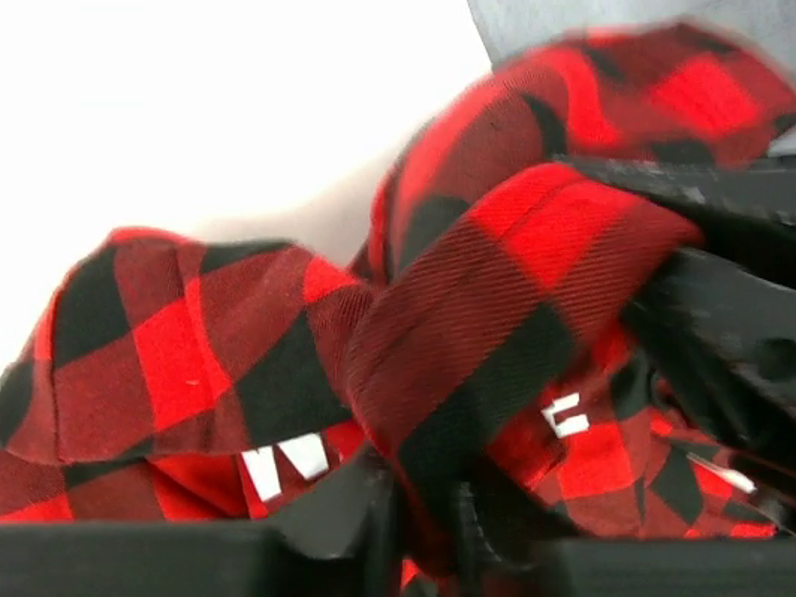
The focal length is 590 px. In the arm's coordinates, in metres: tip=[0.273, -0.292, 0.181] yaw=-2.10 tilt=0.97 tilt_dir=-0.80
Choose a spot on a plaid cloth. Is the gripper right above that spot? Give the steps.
Plaid cloth: at (177, 356)
Where the gripper would land: (313, 403)
Error right in the image ≈ -0.062 m
Error up in the image ≈ 0.021 m
Image right, in the arm's axes = (cos(yaw), sin(yaw)) = (cos(-2.10), sin(-2.10)) = (-0.505, -0.863)
Image up, in the arm's axes = (-sin(yaw), cos(yaw)) = (0.863, -0.505)
Move = error right × image right + error up × image up = -0.062 × (-0.505, -0.863) + 0.021 × (0.863, -0.505) = (0.049, 0.043) m
Target = tip + move = (0.273, -0.292) + (0.049, 0.043) = (0.322, -0.249) m
Distance to move = √(0.049² + 0.043²) = 0.065 m
Lined up (within 0.02 m)? 0.065 ≥ 0.02, so no
